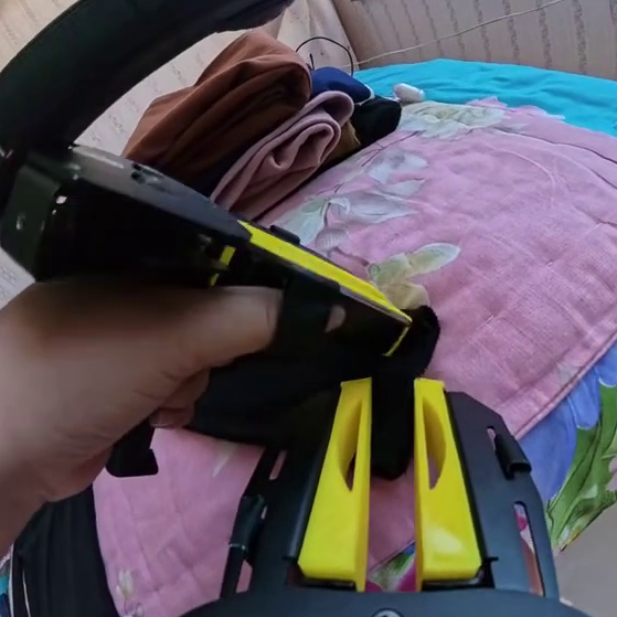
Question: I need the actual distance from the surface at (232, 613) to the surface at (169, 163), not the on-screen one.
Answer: 415 millimeters

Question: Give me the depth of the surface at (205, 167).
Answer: 370 millimeters

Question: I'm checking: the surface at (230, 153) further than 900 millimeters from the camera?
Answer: No

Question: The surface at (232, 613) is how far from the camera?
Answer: 38 millimeters

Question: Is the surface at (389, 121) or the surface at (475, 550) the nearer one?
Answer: The surface at (475, 550)

